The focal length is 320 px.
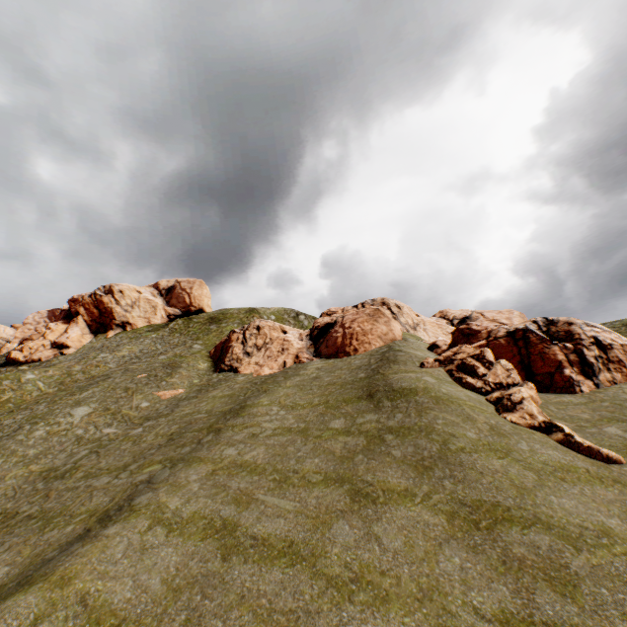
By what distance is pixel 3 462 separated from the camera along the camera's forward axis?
19.8 meters

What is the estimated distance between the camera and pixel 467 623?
6.87 metres

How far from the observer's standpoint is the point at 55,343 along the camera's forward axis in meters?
53.7

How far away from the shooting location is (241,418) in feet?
61.6

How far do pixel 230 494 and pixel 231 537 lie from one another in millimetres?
2161

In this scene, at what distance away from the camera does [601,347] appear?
73.1 feet

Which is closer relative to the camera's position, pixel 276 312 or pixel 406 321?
pixel 406 321

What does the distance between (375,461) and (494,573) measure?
5.13 meters

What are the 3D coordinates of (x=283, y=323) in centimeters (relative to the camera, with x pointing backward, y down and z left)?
(-5967, 198, 563)

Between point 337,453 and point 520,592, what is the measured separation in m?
7.22

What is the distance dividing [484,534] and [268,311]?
57.1 metres

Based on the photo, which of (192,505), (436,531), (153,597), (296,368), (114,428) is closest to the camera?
(153,597)

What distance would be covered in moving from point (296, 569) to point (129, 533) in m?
5.64

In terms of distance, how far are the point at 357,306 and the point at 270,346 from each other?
84.5ft

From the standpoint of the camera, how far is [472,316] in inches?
2381

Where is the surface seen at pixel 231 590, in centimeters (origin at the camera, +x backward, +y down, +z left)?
(-793, 701, 207)

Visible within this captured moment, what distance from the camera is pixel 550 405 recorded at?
18620 mm

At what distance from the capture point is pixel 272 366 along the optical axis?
3175 cm

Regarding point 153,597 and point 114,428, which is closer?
point 153,597

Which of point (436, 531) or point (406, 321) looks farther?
point (406, 321)

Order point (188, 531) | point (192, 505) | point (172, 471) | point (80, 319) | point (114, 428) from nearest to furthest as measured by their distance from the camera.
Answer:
point (188, 531) < point (192, 505) < point (172, 471) < point (114, 428) < point (80, 319)

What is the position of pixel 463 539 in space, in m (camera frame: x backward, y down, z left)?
(-8.91, 6.40, -4.23)

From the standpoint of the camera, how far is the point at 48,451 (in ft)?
69.5
